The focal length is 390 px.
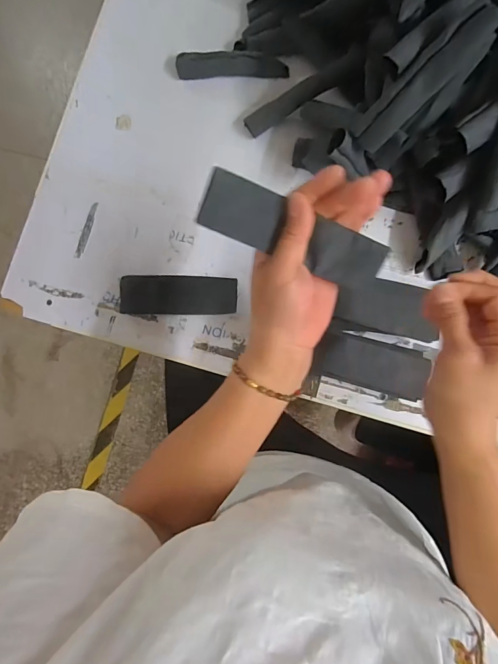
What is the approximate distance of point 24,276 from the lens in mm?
529

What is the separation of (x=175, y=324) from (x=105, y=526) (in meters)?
0.268

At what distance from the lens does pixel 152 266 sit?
0.517 meters

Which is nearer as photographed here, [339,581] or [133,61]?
[339,581]

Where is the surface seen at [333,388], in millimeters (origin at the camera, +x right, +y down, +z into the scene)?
(105, 70, 477)

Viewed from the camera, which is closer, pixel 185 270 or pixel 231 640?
pixel 231 640

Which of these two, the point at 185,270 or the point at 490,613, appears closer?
the point at 490,613

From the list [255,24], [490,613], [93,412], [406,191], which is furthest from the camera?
[93,412]

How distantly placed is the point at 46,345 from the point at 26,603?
121.6 centimetres

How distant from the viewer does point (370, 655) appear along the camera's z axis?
20.4 centimetres

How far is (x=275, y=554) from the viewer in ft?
0.770

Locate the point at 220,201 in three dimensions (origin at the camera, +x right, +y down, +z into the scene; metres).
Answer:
(-0.021, -0.097, 0.287)

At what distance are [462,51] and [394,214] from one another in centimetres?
17.8

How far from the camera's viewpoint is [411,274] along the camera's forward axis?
1.582 feet

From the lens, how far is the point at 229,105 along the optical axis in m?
0.535

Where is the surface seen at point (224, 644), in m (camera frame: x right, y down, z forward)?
(-0.012, 0.156, 0.192)

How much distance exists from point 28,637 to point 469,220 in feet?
1.696

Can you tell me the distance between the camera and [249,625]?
0.659 feet

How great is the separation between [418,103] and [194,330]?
1.154 feet

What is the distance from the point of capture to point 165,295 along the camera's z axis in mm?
507

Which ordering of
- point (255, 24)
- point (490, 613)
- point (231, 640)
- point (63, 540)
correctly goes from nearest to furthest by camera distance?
point (231, 640) < point (63, 540) < point (490, 613) < point (255, 24)

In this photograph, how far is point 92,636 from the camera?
0.661ft

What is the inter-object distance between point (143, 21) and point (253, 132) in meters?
0.226
